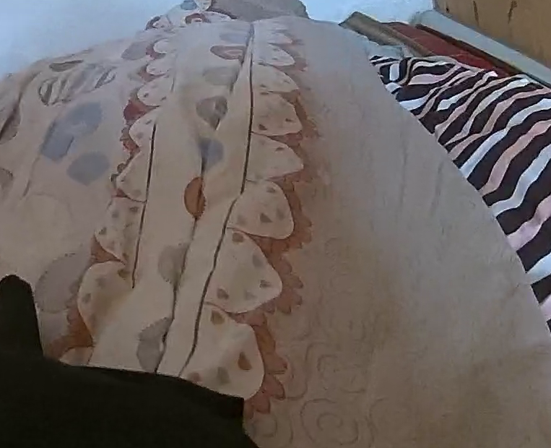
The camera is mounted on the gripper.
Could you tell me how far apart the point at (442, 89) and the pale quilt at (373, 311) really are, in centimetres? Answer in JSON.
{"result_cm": 36.9}
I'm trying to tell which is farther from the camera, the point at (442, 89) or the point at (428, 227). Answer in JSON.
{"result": "point at (442, 89)"}
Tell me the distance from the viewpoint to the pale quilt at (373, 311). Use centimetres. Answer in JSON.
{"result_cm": 23.2}
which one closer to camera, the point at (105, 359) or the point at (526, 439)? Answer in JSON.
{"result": "point at (526, 439)"}
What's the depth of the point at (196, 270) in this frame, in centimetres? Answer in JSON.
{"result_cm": 25.9}
